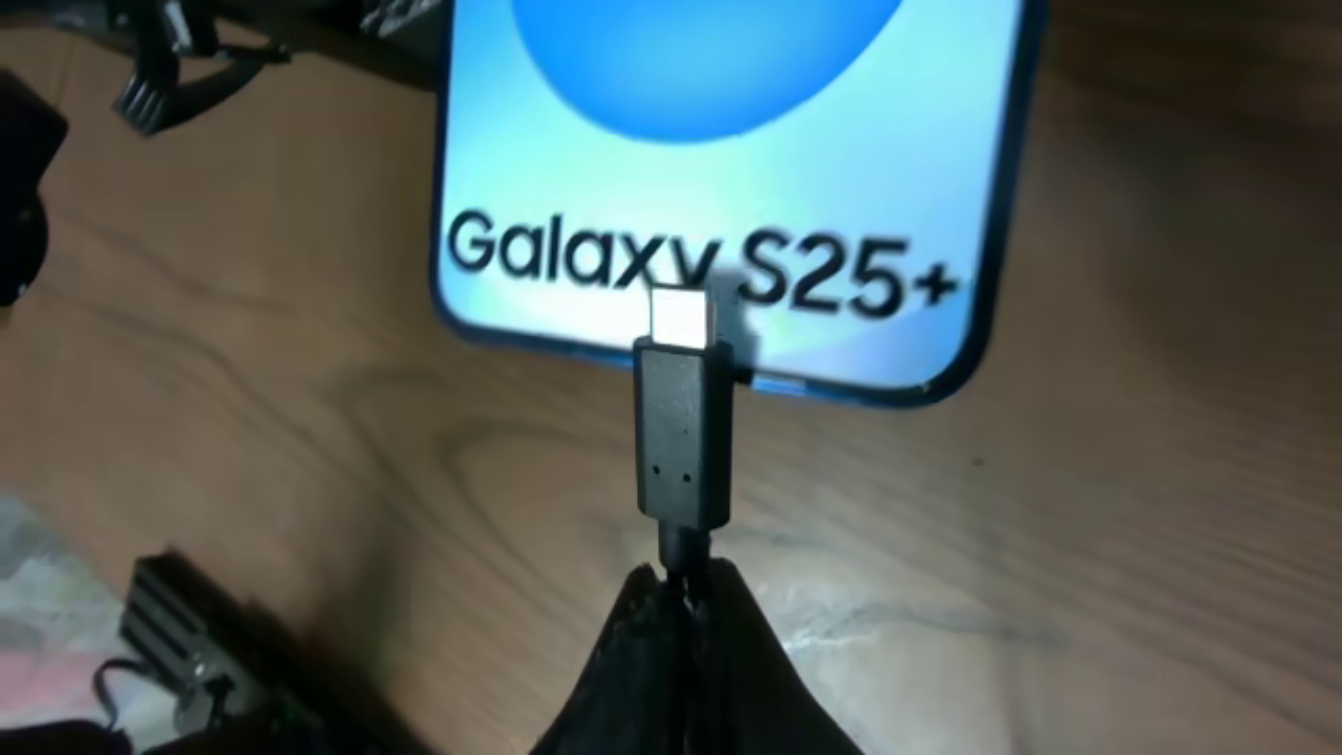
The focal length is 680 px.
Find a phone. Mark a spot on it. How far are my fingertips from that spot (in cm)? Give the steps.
Where the fingertips would meet: pixel (662, 624), depth ≈ 9.5 cm
Phone: pixel (751, 147), depth ≈ 8.0 cm
Ahead = object depth − fingertip depth = 8.0 − 9.5 = -1.5 cm
Right of the fingertips ≈ 1.0 cm
Down from the fingertips ≈ -6.1 cm
Straight-line distance = √(ahead² + right² + down²) = √((-1.5)² + 1.0² + (-6.1)²) = 6.4 cm
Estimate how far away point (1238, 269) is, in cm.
21.4
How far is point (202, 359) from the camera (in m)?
0.497
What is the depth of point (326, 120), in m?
0.444
